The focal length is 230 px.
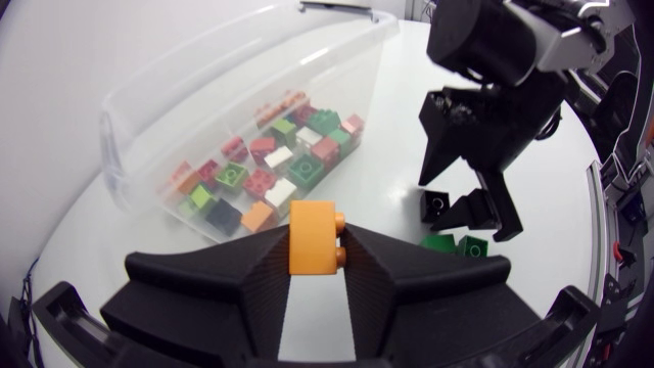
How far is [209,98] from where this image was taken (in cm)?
26.1

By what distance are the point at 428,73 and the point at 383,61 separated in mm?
109

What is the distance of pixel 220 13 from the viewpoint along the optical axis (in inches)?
16.92

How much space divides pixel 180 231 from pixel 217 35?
251 millimetres

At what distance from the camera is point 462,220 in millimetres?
168

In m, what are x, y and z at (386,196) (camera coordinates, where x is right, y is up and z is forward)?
(0.083, -0.036, 0.267)

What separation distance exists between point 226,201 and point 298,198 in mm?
118

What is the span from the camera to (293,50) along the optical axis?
312 millimetres

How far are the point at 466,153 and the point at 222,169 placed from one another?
0.177 meters

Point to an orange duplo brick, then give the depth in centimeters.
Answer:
[315, 237], 9.4 centimeters

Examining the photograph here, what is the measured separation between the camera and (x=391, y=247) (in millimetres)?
63

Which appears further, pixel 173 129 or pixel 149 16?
pixel 149 16

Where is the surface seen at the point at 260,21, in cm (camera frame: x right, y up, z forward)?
(-7.7, 19.4, 26.1)

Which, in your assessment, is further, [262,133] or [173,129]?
[173,129]

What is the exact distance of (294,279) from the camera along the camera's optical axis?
21.4 cm

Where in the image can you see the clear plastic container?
[175,93]

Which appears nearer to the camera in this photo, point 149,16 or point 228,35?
point 228,35

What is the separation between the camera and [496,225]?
142 millimetres

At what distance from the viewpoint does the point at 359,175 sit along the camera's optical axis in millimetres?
291
